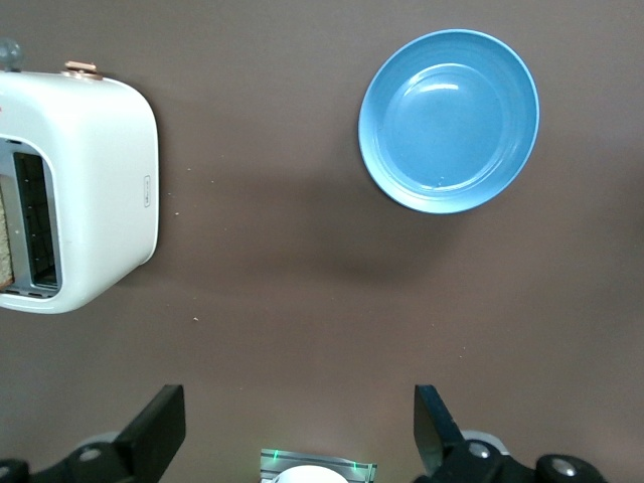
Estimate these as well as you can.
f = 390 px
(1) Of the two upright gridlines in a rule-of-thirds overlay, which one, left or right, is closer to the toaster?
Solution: left
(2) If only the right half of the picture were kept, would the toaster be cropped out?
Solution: yes
